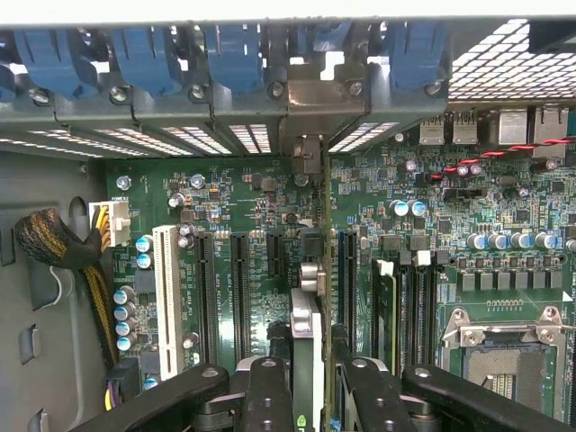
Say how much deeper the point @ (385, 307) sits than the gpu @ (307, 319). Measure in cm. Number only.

6.3

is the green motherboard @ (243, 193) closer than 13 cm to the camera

no

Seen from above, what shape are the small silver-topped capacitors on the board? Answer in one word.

Round

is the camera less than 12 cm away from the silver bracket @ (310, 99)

yes

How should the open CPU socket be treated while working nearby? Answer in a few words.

Avoid touching its delicate contacts

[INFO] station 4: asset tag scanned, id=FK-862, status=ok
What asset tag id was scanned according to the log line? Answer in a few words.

FK-862

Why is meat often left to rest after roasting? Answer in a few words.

So it keeps its juices

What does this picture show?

A gripper is reaching into an open computer case, over a green circuit board with slots, cables and a metal-framed socket.

